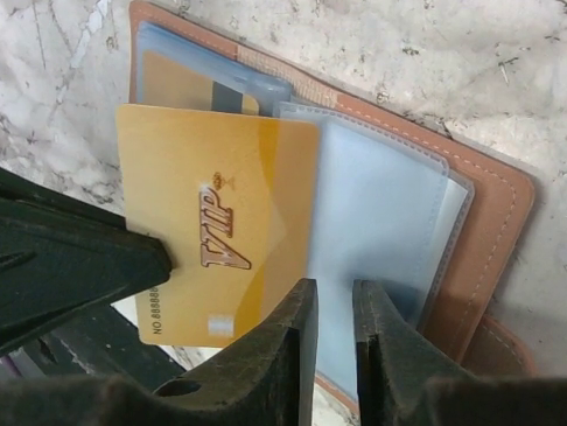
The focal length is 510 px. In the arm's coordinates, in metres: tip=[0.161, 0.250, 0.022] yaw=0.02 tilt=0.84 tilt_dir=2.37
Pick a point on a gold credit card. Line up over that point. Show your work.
Gold credit card: pixel (217, 168)
Spot straight below the gripper: (363, 275)
Error right in the image: about -0.031 m
Error up in the image: about 0.036 m
Image right, in the arm's axes = (cos(yaw), sin(yaw)) = (cos(0.02), sin(0.02)) = (1.000, 0.020)
Image up, in the arm's axes = (-sin(yaw), cos(yaw)) = (-0.020, 1.000)
Move = error right * image right + error up * image up = -0.031 * (1.000, 0.020) + 0.036 * (-0.020, 1.000) = (-0.032, 0.035) m
Goal = tip + move = (0.161, 0.250) + (-0.032, 0.035) = (0.129, 0.285) m
Distance to move = sqrt((-0.032)^2 + 0.035^2) = 0.047 m
Lined up to begin with (within 0.02 m)? 0.047 >= 0.02, so no
